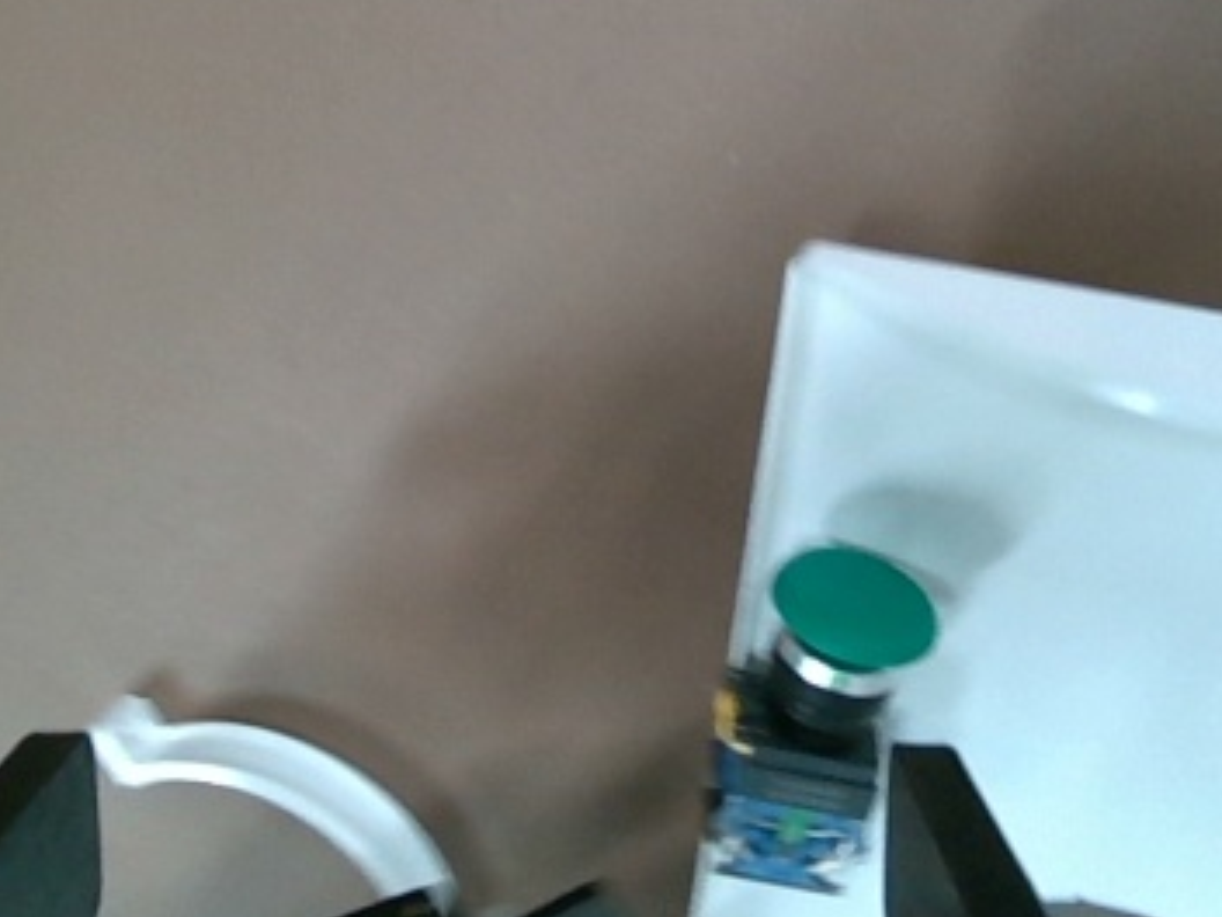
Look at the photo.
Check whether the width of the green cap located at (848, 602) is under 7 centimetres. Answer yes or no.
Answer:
Yes.
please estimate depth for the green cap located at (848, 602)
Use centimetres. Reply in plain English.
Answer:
Looks like 30.0 centimetres.
